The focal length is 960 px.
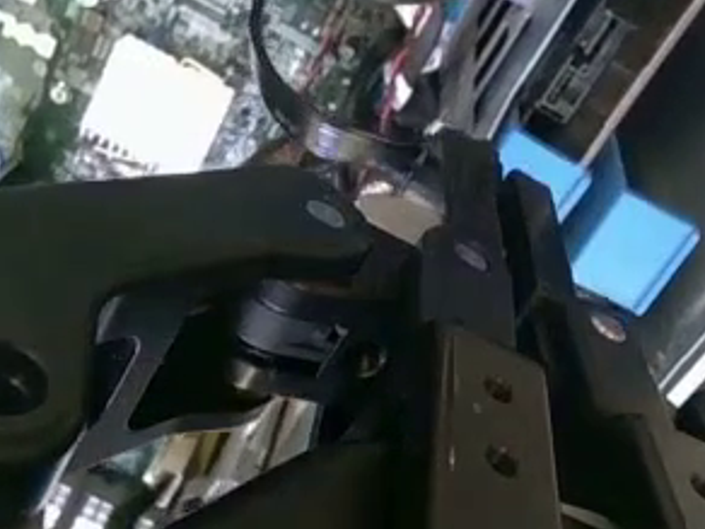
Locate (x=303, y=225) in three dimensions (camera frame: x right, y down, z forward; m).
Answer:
(-0.005, -0.004, 0.110)

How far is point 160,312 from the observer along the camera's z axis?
0.096 metres

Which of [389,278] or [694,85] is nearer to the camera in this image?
[389,278]

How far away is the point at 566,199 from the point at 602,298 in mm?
30

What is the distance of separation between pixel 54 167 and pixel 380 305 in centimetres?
29.9

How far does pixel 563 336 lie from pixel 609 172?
4.56 inches

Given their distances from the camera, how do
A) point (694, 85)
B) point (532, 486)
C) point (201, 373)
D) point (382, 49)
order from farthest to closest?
1. point (382, 49)
2. point (694, 85)
3. point (201, 373)
4. point (532, 486)

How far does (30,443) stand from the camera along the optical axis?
71mm

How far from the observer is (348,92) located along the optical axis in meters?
0.346

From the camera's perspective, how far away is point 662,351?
235 millimetres

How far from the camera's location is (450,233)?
0.405 feet

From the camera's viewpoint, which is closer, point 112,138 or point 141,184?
point 141,184

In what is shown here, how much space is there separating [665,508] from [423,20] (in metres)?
0.213

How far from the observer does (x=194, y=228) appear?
9.9cm

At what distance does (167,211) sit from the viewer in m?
0.100

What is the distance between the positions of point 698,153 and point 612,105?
0.072 metres

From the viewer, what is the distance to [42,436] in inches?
2.81

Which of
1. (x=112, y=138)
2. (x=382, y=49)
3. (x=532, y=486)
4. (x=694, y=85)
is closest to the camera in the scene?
(x=532, y=486)

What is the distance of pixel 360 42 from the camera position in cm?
33.8

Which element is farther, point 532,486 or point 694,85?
point 694,85

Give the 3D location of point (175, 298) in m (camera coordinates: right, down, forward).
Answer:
(-0.017, 0.003, 0.096)

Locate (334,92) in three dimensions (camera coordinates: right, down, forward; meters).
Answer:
(-0.006, -0.062, 0.348)

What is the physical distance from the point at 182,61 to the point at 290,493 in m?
0.286
